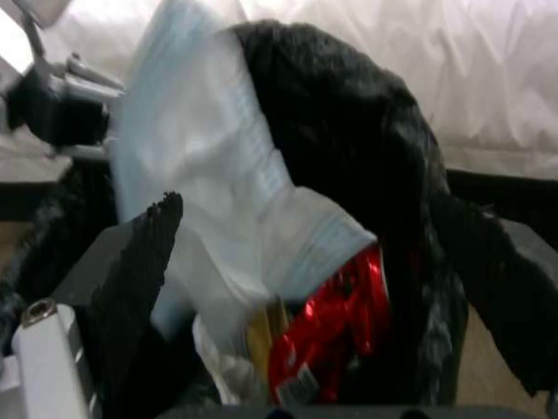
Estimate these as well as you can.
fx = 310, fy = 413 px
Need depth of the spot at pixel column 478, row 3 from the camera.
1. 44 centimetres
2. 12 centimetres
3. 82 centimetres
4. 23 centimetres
1.

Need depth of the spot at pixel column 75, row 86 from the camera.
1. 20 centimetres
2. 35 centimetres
1.

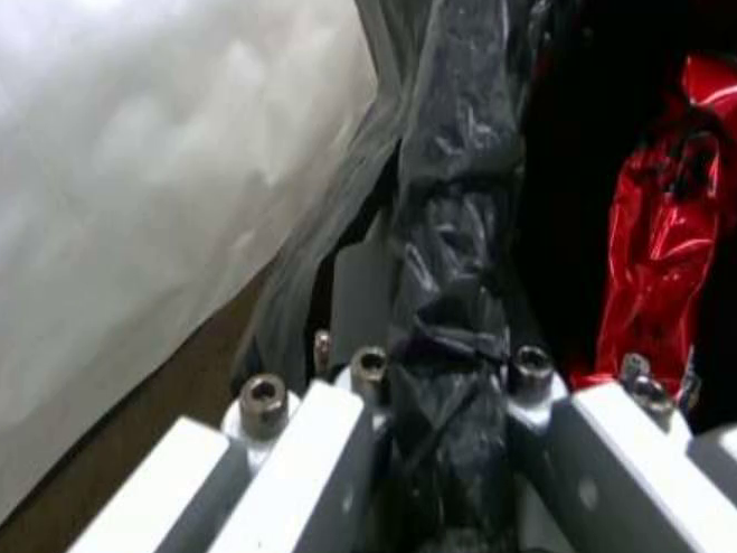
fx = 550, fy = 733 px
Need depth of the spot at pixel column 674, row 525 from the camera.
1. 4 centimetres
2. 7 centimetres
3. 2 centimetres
2.

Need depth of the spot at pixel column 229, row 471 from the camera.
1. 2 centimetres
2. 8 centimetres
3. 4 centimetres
2.

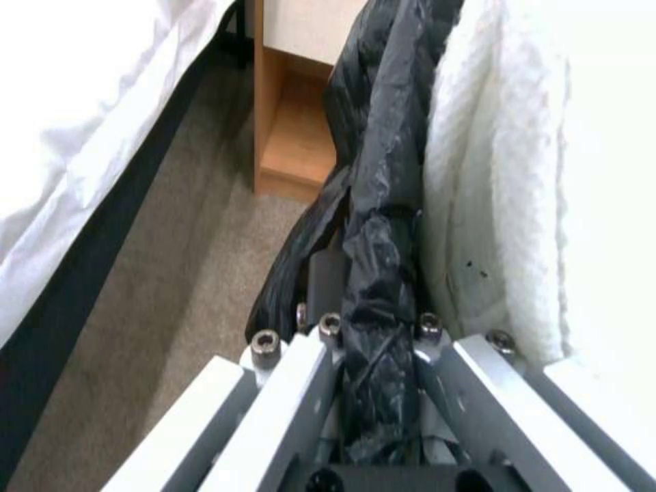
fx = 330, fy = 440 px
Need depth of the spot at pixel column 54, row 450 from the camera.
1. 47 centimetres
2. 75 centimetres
1.

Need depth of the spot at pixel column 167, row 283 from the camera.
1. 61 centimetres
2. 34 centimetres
1.

